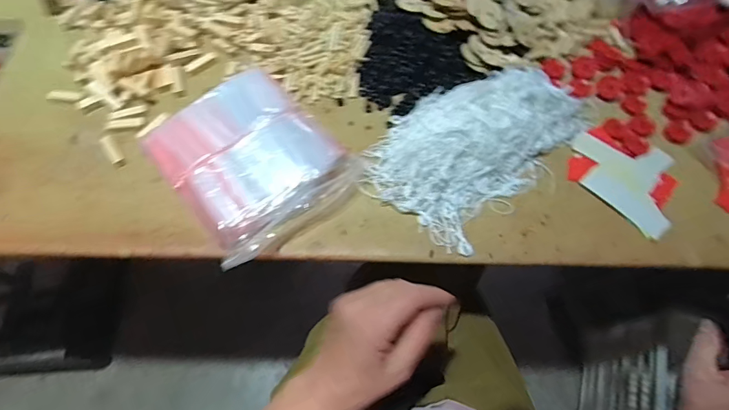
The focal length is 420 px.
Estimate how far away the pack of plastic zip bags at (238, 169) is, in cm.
45.0
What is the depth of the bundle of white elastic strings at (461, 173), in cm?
44.7
